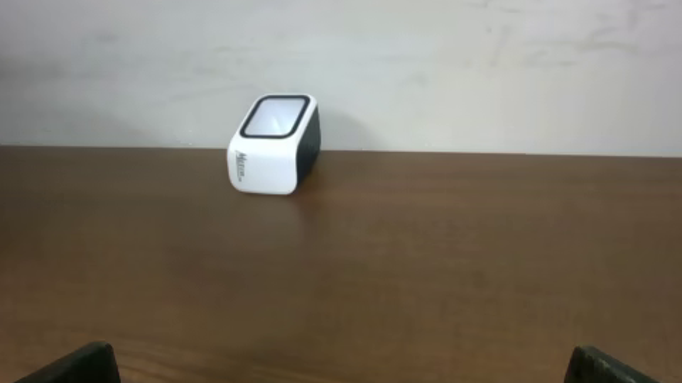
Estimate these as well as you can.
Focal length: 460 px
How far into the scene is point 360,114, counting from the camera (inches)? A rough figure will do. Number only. 25
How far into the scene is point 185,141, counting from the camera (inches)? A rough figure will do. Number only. 29
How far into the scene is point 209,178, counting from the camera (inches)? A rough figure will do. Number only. 24
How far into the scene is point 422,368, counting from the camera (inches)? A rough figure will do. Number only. 12
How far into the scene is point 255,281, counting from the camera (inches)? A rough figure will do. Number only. 16
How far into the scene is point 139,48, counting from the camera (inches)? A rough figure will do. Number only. 27
